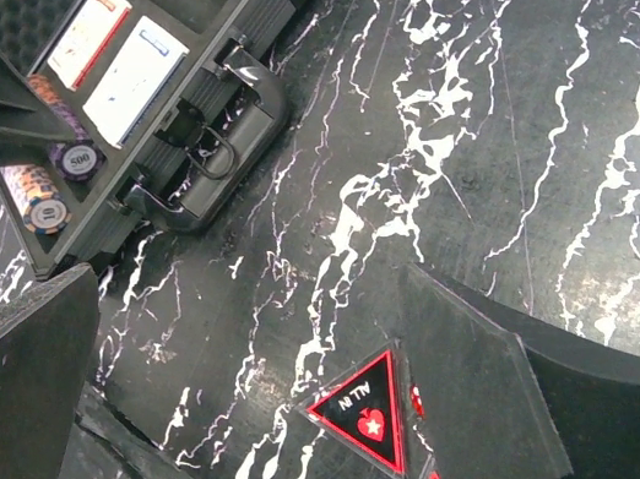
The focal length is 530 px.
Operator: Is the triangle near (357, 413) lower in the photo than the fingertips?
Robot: yes
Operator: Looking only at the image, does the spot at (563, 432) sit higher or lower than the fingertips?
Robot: lower
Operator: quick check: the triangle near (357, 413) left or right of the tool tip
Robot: right
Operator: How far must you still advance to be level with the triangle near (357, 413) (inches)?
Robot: 0.4
